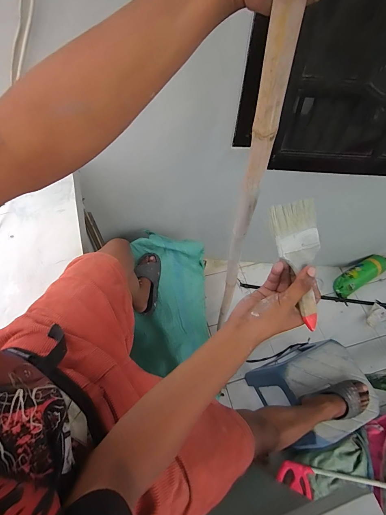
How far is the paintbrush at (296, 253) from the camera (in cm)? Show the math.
Edges: (292, 202), (311, 331)
Physical size across the line of sight ≈ 17.3 cm
Size in the image = √((311 − 292)² + (331 − 202)²) = 130 px
Focal length ≈ 280 px
Distance from the camera = focal length × physical size / size in the image = 280 × 17.3 / 130 = 37.3 cm
